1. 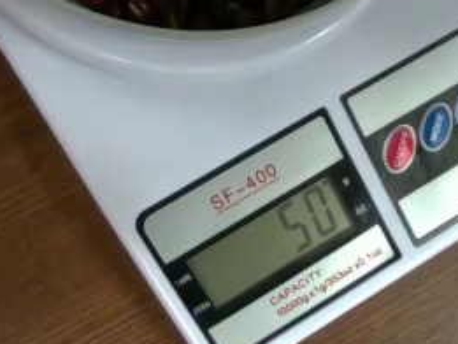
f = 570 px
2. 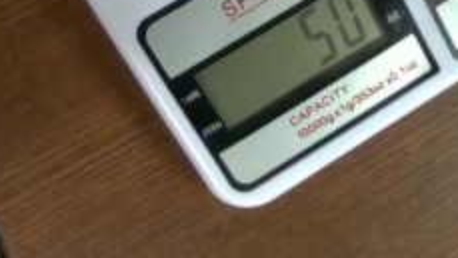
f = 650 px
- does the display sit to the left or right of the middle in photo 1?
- right
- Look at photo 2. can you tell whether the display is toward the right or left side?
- right
